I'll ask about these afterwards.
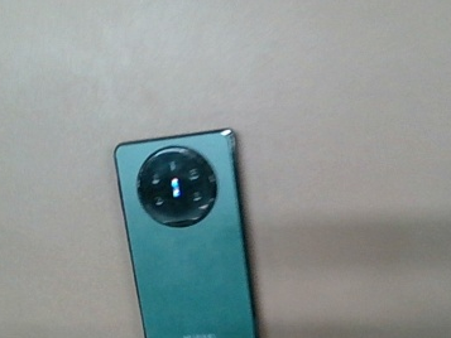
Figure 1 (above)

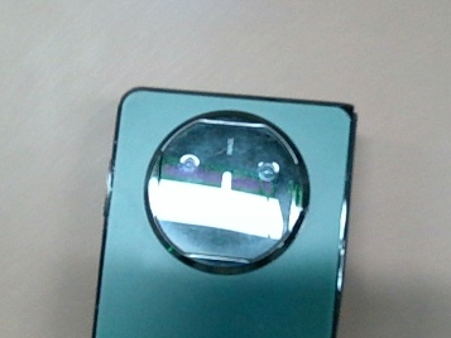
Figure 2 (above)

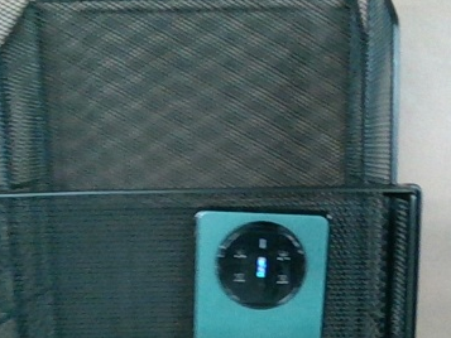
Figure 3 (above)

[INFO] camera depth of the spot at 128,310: 0.393 m
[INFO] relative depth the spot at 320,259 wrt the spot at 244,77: -0.133 m
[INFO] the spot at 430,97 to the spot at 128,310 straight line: 0.295 m
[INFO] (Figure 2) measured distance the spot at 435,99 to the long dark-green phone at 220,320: 0.106 m
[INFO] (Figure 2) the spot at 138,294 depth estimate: 0.135 m
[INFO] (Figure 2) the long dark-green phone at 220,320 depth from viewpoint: 0.132 m
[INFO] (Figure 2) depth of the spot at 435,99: 0.169 m
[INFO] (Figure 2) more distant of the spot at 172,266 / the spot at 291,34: The spot at 291,34
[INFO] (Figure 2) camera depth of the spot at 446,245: 0.166 m
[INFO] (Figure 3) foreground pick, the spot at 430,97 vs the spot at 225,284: The spot at 225,284
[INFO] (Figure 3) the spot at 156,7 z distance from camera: 0.384 m
